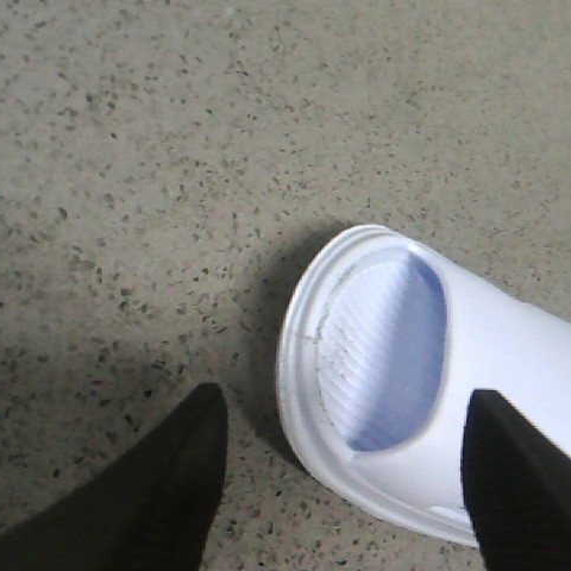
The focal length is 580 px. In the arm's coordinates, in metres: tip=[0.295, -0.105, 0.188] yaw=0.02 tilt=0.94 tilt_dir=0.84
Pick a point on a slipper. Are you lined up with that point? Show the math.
Slipper: pixel (394, 332)
Where the gripper would land if lowered vertically: (170, 423)
Gap right in the image ≈ 0.072 m
Gap up in the image ≈ 0.033 m
Image right, in the arm's axes = (cos(yaw), sin(yaw)) = (cos(0.02), sin(0.02)) = (1.000, 0.020)
Image up, in the arm's axes = (-sin(yaw), cos(yaw)) = (-0.020, 1.000)
Move = gap right × image right + gap up × image up = 0.072 × (1.000, 0.020) + 0.033 × (-0.020, 1.000) = (0.071, 0.034) m
Target = tip + move = (0.295, -0.105) + (0.071, 0.034) = (0.366, -0.071) m
Length of the move = √(0.071² + 0.034²) = 0.079 m
Lined up (within 0.02 m)? 0.079 ≥ 0.02, so no
